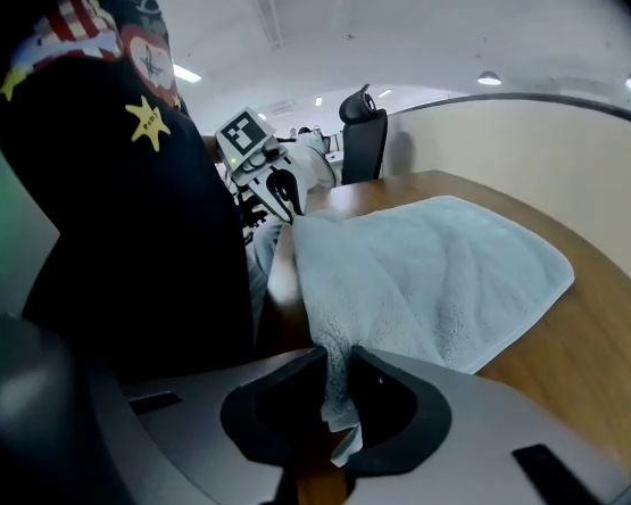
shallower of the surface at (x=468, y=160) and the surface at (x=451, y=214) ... The surface at (x=451, y=214)
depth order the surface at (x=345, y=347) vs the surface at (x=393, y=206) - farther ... The surface at (x=393, y=206)
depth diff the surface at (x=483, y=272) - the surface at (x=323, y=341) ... 3.7 centimeters
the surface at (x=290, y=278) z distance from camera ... 25.0 centimeters
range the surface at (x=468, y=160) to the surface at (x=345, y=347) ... 65.7 centimeters
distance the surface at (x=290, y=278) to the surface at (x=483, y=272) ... 25.5 centimeters
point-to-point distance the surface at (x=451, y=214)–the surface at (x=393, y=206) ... 12.9 centimeters
